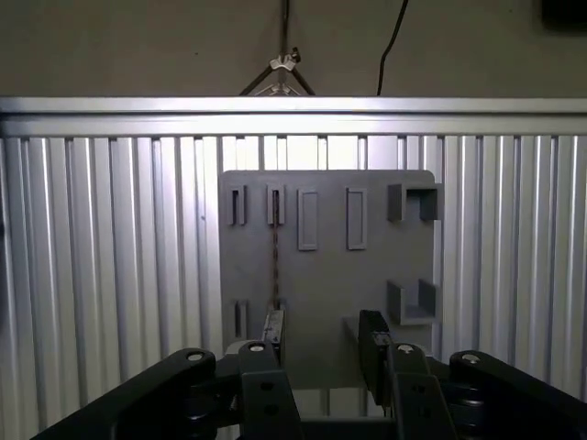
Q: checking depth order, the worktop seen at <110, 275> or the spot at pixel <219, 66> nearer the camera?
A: The worktop seen at <110, 275>.
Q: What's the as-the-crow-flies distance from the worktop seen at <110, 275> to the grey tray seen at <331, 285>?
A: 21.4 centimeters.
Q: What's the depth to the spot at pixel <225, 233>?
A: 34.4 centimeters.
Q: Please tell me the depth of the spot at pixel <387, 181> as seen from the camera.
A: 34.8 centimeters.
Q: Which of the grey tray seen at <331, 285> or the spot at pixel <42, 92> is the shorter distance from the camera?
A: The grey tray seen at <331, 285>.
